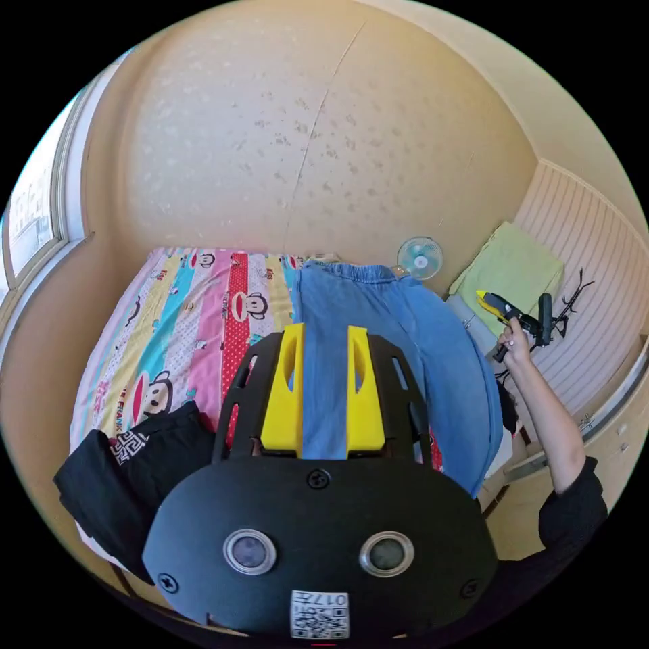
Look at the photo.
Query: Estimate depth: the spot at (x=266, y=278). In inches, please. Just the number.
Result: 42.3
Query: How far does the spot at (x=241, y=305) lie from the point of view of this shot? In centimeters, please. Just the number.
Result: 87.1
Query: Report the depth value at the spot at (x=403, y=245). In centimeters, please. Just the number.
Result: 131.2
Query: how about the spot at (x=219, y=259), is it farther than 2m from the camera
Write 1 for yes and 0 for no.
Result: 0
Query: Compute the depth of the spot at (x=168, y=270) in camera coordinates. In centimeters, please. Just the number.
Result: 85.8
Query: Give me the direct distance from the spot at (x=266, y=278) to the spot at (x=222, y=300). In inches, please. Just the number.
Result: 12.5
